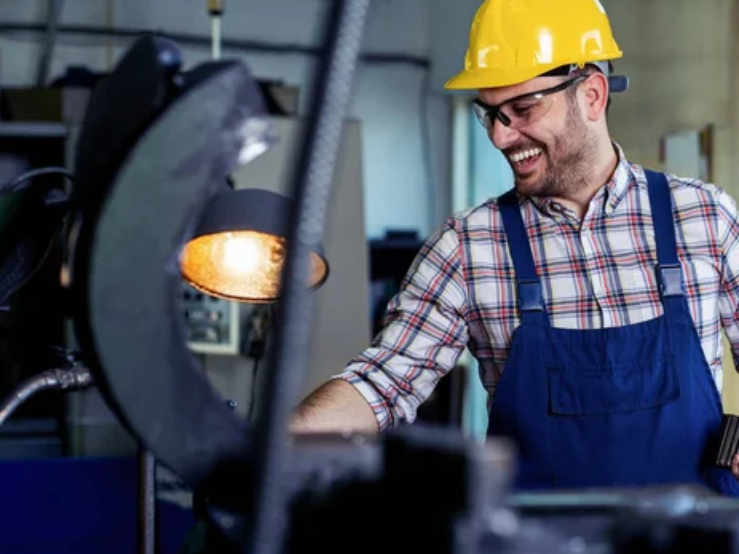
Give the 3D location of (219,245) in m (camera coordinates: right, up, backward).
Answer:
(-0.15, 0.03, -1.13)

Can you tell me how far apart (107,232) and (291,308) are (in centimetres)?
16

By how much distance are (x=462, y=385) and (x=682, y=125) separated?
5.24ft

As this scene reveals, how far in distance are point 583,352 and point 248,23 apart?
141 inches

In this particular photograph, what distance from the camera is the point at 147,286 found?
2.15 feet

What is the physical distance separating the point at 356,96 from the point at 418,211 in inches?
23.0

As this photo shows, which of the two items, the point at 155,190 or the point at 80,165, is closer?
the point at 155,190

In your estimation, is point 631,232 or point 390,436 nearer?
point 390,436

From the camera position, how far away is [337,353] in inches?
130

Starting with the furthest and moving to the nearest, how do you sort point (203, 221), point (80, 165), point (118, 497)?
point (118, 497), point (203, 221), point (80, 165)

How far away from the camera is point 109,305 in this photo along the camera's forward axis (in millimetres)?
647

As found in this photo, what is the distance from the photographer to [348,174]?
11.1 feet

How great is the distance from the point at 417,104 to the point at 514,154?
3396mm

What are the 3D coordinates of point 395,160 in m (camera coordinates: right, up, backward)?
(0.11, 0.52, -5.16)

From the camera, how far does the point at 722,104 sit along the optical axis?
2.87m

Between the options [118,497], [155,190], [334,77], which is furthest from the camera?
[118,497]

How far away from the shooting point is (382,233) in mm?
5074

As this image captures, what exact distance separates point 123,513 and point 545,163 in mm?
1145

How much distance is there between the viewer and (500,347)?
1.82 m

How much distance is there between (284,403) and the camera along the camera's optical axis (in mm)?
528

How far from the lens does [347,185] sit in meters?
3.35

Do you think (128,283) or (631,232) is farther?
(631,232)

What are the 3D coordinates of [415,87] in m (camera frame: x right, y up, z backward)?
(0.21, 0.85, -5.17)
